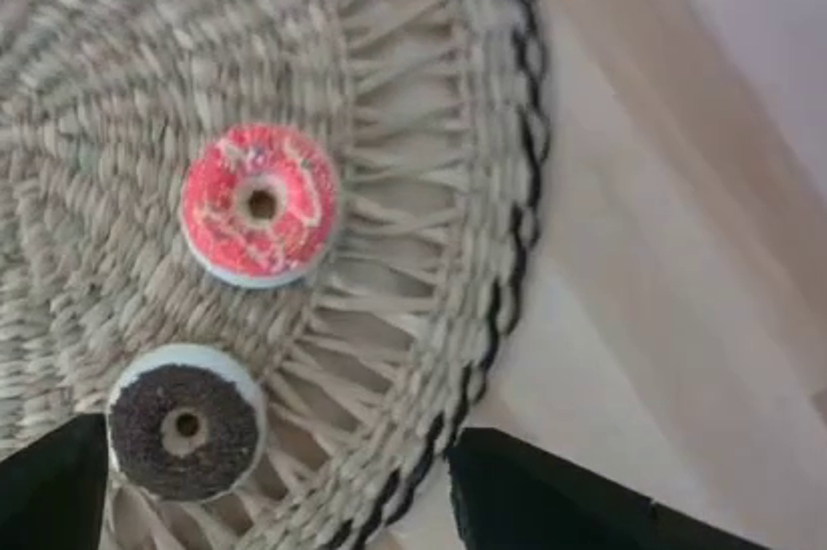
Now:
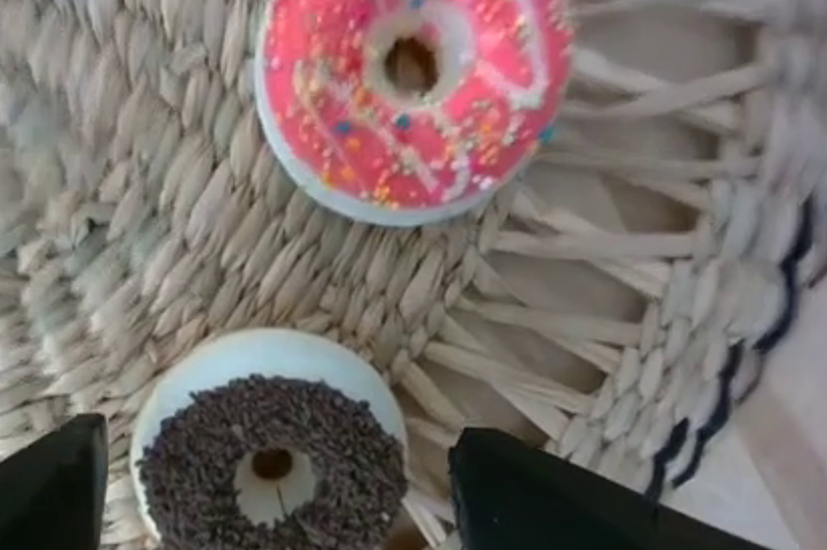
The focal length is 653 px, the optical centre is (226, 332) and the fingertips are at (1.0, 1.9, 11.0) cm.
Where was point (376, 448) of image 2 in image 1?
[239, 407]
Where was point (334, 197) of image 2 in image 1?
[217, 271]
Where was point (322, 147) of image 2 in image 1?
[208, 244]
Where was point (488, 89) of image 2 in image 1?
[293, 217]
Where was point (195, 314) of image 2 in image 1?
[149, 340]
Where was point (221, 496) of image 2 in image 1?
[152, 433]
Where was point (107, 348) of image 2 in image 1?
[97, 358]
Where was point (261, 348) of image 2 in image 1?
[179, 352]
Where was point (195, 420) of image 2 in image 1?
[138, 387]
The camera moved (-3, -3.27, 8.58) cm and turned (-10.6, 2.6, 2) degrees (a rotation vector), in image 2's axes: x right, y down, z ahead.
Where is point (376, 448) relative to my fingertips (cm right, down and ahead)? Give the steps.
Match in image 1: (239, 407)
Lens distortion: small
Corrected for the turn = (239, 407) rotated by (10.6, -2.6, -2) degrees = (210, 286)
Shift in x = 210 − 376 = -166 px
Pixels from centre = 210 − 226 = -16 px
Depth = (focal length × move right − pixels from centre × move ahead) / shift = (653 × (-3) − (-16) × 8.58) / (-166) = (-1959 − (-137.28)) / (-166) = -1821.72 / (-166) = 11.0 cm
Right of the camera = (x − centre x) × depth / focal length = (376 − 226) × 11.0 / 653 = 2.5 cm
Down from the camera = (y − centre y) × depth / focal length = (448 − 332) × 11.0 / 653 = 2.0 cm
Offset = (right, down, depth) − fingertips = (2.5, 2.0, 11.0) − (1.0, 1.9, 11.0) = (1.5, 0.1, 0.0) cm
Between the fingers? yes
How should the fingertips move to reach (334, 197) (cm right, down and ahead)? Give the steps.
Match in image 1: (217, 271)
Lens distortion: small
Corrected for the turn = (217, 271) rotated by (10.6, -2.6, -2) degrees = (182, 146)
Shift in x = 182 − 334 = -152 px
Pixels from centre = 182 − 226 = -44 px
Depth = (focal length × move right − pixels from centre × move ahead) / shift = (653 × (-3) − (-44) × 8.58) / (-152) = (-1959 − (-377.52)) / (-152) = -1581.48 / (-152) = 10.4 cm
Right of the camera = (x − centre x) × depth / focal length = (334 − 226) × 10.4 / 653 = 1.7 cm
Down from the camera = (y − centre y) × depth / focal length = (197 − 332) × 10.4 / 653 = -2.2 cm
Offset = (right, down, depth) − fingertips = (1.7, -2.2, 10.4) − (1.0, 1.9, 11.0) = (0.7, -4.1, -0.6) cm
Between the fingers? no
